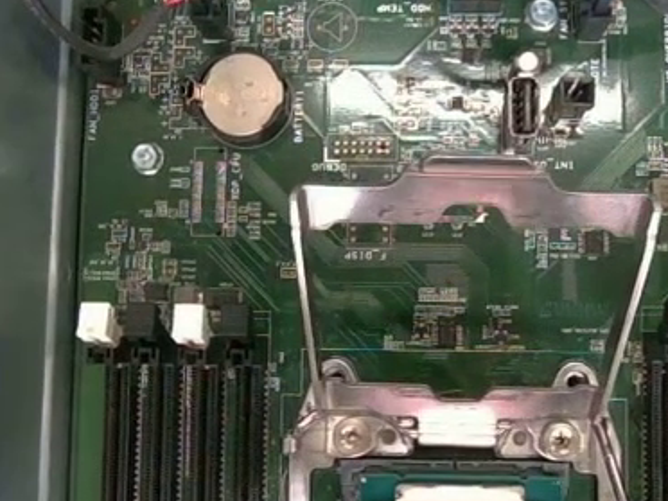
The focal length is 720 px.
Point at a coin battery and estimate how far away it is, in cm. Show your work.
Position in the image: (243, 94)
Opposite edges: (208, 62), (278, 132)
Size in the image = sqrt((278 - 208)^2 + (132 - 62)^2) = 99 px
Actual size: about 2.3 cm
Distance from the camera = focal length * actual size / size in the image = 720 * 2.3 / 99 = 16.7 cm
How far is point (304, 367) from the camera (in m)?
0.166
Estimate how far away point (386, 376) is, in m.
0.166
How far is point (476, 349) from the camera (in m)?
0.166
